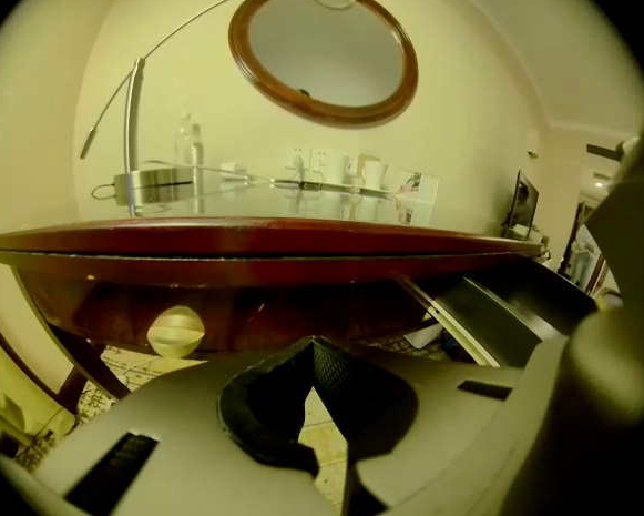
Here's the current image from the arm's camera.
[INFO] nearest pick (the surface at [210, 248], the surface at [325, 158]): the surface at [210, 248]
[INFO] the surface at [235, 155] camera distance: 47 cm
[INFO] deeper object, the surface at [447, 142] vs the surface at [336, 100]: the surface at [447, 142]
